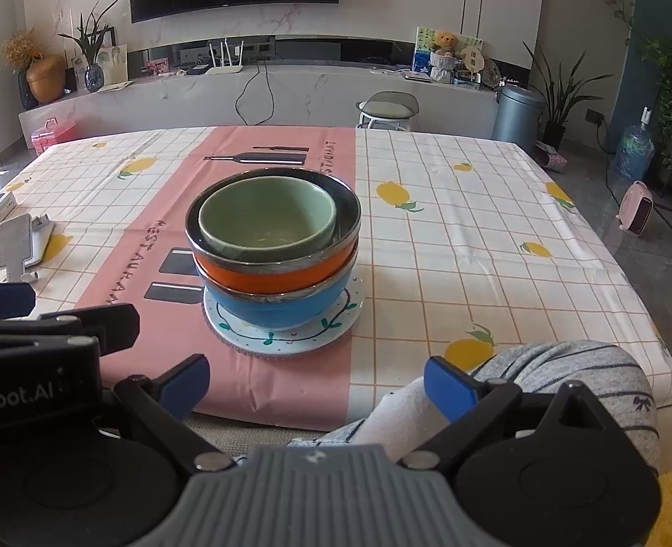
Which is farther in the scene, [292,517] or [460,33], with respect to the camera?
[460,33]

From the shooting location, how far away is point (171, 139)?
65.1 cm

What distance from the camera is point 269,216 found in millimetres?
277

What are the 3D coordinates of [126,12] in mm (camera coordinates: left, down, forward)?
(1275, -1635, 1460)

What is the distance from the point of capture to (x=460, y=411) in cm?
10.2

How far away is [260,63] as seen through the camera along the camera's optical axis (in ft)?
5.695

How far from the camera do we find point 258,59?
5.774 feet

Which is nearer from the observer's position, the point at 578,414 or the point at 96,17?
the point at 578,414

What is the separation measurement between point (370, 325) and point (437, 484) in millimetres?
280

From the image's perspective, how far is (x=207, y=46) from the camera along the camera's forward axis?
1695mm

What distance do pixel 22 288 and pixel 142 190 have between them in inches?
16.09

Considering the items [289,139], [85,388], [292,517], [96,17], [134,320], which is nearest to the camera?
[292,517]

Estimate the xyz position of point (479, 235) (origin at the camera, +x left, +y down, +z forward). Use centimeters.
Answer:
(-19.3, -5.1, 45.0)

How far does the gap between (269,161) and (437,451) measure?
0.565 metres

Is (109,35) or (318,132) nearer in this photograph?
(318,132)

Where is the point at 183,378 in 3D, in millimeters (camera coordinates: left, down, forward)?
(48, 34, 103)

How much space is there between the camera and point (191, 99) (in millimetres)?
1706

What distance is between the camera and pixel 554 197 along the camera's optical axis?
21.93 inches

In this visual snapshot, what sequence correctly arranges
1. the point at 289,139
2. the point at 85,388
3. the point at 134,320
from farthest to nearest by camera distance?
the point at 289,139 > the point at 134,320 > the point at 85,388

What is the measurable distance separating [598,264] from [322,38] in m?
1.925

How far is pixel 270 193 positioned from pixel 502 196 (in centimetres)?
42.1

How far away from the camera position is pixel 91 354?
67mm

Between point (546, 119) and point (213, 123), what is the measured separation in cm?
199.2
